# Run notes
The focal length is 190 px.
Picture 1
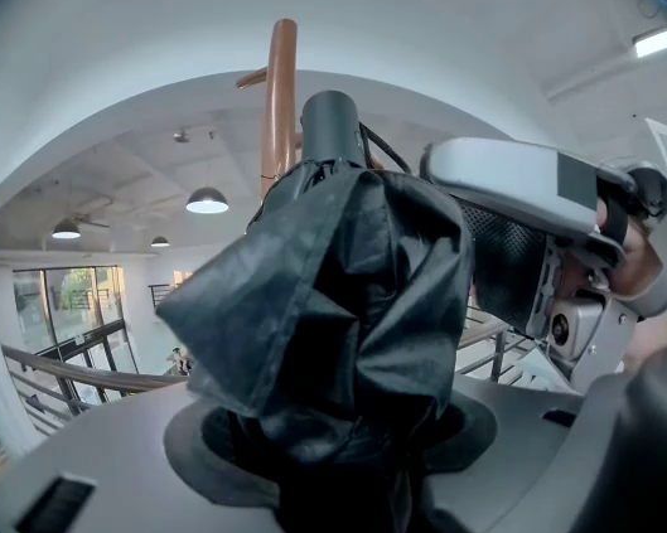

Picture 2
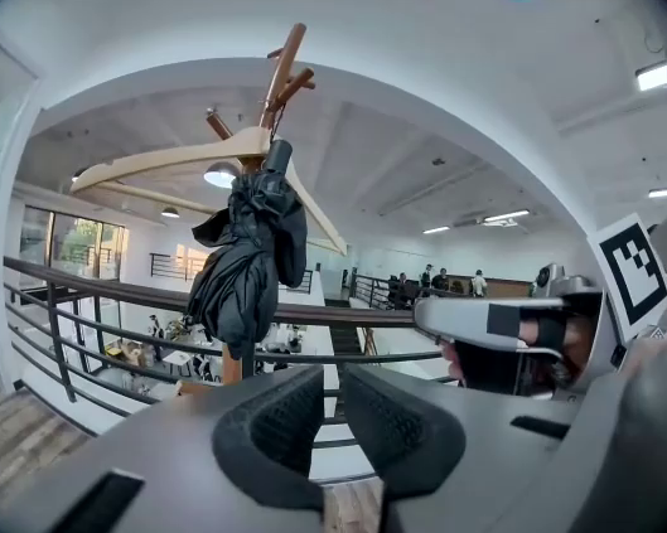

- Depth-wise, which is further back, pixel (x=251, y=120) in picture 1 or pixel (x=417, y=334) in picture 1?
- pixel (x=251, y=120) in picture 1
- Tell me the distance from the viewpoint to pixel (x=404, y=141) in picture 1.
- approximately 296.1 centimetres
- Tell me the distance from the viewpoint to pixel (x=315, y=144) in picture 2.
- approximately 336.2 centimetres
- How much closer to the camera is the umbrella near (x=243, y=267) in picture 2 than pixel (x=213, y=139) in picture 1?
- 215.4 centimetres
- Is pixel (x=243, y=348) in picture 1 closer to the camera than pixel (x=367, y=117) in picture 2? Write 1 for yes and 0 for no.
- 1
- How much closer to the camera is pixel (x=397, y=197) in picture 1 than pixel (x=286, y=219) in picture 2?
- 14.1 centimetres
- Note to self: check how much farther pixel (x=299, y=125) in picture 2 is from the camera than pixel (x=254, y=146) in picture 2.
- approximately 262.5 centimetres
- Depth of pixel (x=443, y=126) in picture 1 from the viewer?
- approximately 93.9 centimetres
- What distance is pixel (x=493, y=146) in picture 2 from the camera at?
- approximately 104.2 centimetres
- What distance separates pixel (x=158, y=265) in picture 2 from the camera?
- approximately 531.2 centimetres
